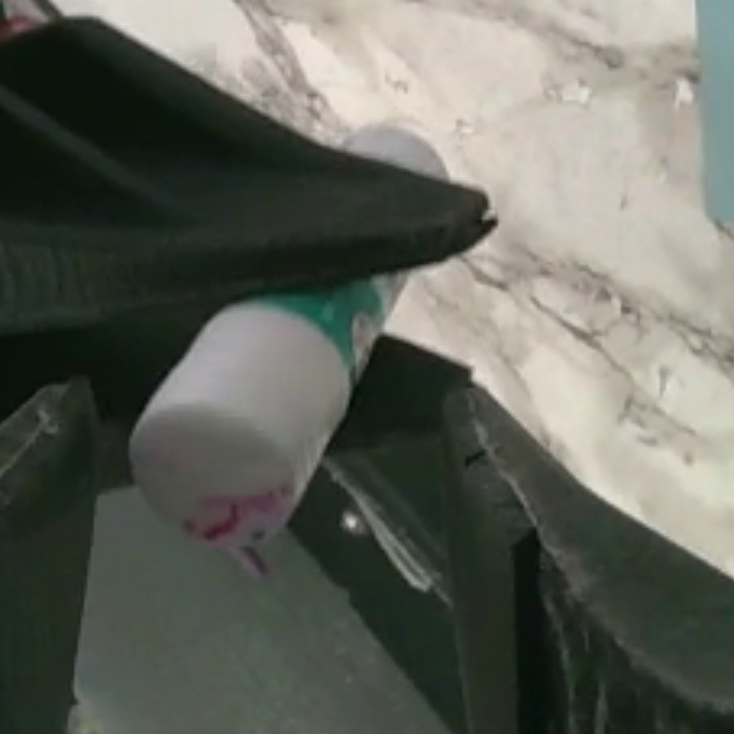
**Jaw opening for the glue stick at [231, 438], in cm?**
Probably around 1.9 cm.

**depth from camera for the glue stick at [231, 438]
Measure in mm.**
The camera is 138 mm from the glue stick at [231, 438].

